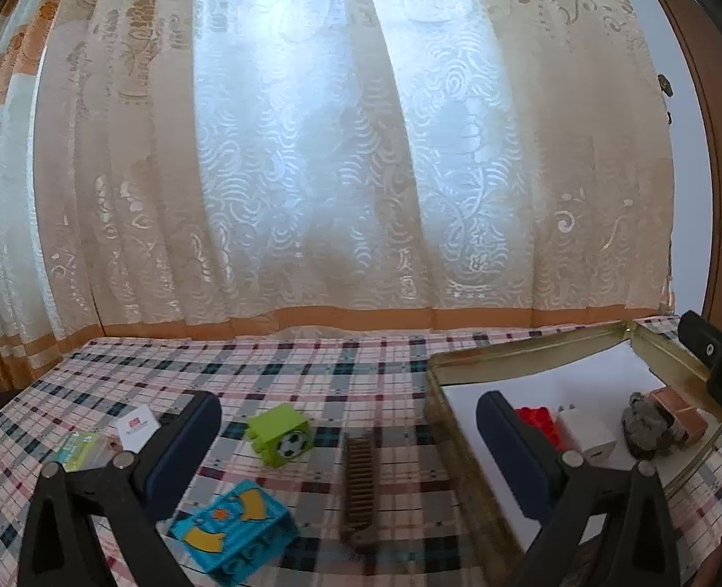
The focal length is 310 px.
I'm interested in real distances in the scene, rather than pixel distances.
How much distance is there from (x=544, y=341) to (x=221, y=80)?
1.583ft

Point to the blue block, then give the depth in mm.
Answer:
[236,528], 119 mm

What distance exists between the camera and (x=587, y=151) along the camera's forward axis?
0.976ft

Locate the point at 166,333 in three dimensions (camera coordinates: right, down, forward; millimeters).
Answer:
(-319, 64, 431)

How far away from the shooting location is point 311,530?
14.8 cm

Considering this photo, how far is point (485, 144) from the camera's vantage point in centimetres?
31.3

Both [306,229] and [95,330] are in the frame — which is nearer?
[306,229]

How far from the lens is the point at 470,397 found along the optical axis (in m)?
0.25

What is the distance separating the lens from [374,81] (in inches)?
11.49

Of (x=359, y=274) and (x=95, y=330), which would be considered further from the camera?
(x=95, y=330)

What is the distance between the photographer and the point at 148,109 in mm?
306

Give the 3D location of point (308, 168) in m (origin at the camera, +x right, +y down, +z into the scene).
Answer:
(-0.066, -0.161, 0.371)

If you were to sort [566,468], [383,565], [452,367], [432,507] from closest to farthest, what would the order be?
[566,468], [383,565], [432,507], [452,367]

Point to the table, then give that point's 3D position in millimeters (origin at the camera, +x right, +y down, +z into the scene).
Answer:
(306, 365), at (-63, 84, 350)

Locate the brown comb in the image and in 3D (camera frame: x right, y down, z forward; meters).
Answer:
(360, 491), at (0.001, 0.123, 0.165)

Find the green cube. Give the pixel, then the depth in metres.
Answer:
(281, 434), 0.200 metres

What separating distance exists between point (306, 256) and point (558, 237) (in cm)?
34.7

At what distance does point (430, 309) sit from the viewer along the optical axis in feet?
1.32

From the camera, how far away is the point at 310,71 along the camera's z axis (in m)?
0.32

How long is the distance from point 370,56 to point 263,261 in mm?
300

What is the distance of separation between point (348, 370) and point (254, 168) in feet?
0.91
